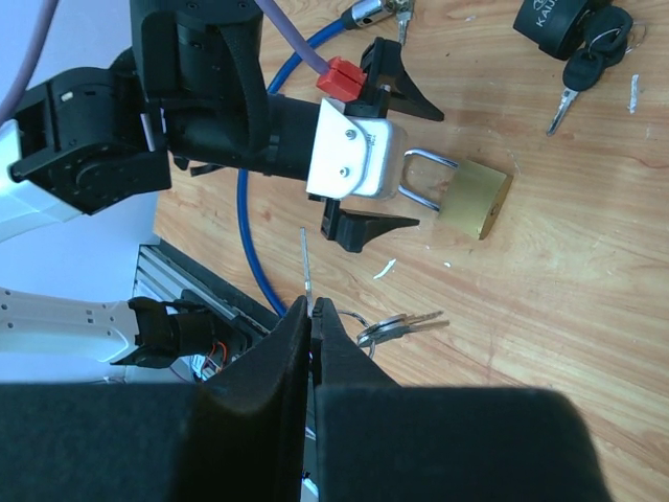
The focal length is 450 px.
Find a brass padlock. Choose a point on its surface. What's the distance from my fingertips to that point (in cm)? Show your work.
Where the fingertips would meet: at (315, 307), depth ≈ 14.9 cm
Brass padlock: at (468, 208), depth ≈ 37.4 cm
Ahead = object depth - fingertip depth = 37.4 - 14.9 = 22.5 cm
Right of the fingertips ≈ 11.9 cm
Down from the fingertips ≈ -5.3 cm
Total distance = √(ahead² + right² + down²) = √(22.5² + 11.9² + (-5.3)²) = 26.0 cm
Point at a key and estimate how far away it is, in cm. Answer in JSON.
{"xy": [585, 67], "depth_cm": 31.7}
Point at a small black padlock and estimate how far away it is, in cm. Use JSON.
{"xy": [548, 21], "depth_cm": 32.3}
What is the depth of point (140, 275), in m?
0.89
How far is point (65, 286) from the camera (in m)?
0.82
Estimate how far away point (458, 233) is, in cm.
39.9
